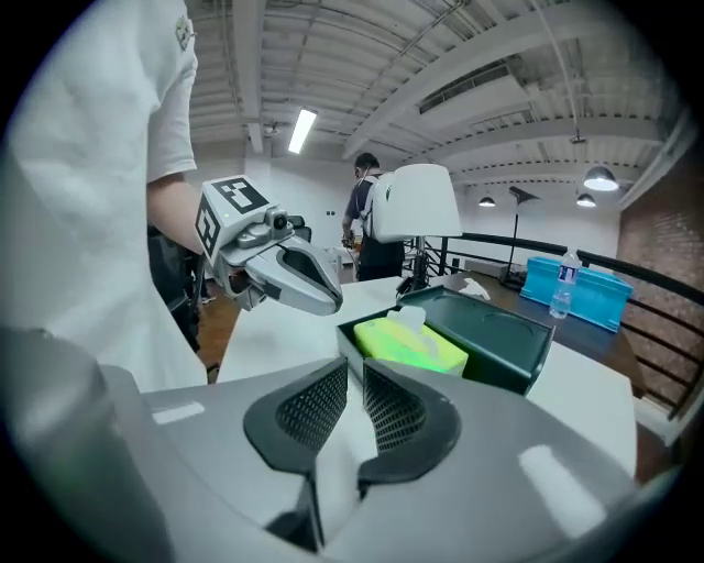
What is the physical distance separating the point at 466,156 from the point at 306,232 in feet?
13.642

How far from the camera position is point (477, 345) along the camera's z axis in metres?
0.172

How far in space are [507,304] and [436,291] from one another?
35.0 centimetres

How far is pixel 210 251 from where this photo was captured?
0.136 metres

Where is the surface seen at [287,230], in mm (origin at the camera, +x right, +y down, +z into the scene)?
(-84, -61, 197)

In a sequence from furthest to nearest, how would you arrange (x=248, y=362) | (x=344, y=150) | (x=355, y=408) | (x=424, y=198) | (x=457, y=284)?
(x=344, y=150)
(x=457, y=284)
(x=424, y=198)
(x=248, y=362)
(x=355, y=408)

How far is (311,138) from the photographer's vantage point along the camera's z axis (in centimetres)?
272.1

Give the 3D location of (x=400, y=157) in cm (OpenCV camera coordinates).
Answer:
(118.9, -307.8, 361.1)

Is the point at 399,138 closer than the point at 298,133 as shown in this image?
No

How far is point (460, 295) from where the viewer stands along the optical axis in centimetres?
31.7

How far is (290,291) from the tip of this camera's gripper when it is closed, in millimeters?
82

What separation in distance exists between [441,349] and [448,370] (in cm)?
2.6

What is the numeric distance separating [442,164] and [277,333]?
5.104 meters

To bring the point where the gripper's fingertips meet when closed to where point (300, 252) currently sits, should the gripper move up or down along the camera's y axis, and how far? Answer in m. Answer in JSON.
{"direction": "up", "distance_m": 0.085}

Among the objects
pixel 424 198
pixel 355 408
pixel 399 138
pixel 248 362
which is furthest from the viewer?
pixel 399 138

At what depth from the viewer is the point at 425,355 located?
0.170 metres

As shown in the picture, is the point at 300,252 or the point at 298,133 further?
the point at 298,133

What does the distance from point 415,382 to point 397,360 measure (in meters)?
0.115

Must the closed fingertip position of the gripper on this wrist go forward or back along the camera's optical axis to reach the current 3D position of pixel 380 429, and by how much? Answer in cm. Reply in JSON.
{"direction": "back", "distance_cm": 2.9}

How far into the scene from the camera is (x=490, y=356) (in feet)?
0.503

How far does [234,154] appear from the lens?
2.476 metres

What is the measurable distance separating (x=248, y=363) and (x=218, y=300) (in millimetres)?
2728

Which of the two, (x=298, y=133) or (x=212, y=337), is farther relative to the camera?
(x=298, y=133)

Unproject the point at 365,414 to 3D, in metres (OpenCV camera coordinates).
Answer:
(0.013, 0.161, 0.164)

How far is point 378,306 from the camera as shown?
0.442 m

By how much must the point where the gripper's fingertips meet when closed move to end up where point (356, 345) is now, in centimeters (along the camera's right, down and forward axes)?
(1.1, 5.2, 14.0)

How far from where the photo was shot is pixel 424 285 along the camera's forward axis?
1.498 feet
